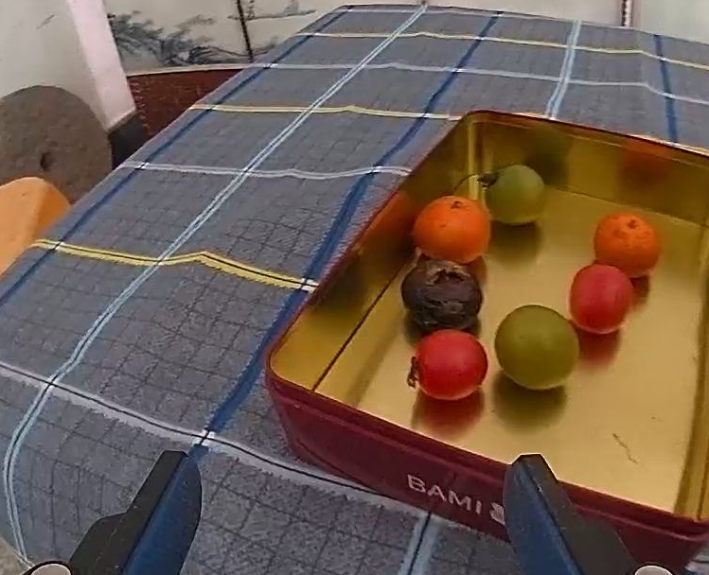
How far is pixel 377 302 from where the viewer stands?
30.0 cm

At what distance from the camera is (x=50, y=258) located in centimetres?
37.9

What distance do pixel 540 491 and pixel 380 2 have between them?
1346 millimetres

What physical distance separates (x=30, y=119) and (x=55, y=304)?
4.472 feet

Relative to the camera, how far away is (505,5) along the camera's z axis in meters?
1.057

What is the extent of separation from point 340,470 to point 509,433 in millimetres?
73

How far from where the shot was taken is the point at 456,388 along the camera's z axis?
23.5 centimetres

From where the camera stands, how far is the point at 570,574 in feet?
0.245

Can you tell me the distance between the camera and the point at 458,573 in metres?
0.191

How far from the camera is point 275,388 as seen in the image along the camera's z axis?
21.0cm

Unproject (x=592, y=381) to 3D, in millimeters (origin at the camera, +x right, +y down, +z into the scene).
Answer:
(108, 42, 247)

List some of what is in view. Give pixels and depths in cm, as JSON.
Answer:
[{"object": "red tin", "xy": [447, 474], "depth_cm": 18.4}]

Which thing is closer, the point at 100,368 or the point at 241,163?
the point at 100,368

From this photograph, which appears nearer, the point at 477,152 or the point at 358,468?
the point at 358,468

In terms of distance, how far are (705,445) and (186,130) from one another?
0.473 m

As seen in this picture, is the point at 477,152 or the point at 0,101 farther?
the point at 0,101

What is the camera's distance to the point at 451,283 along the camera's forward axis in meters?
0.270

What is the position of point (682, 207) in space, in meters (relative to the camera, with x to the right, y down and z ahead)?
(0.204, -0.051, 0.318)
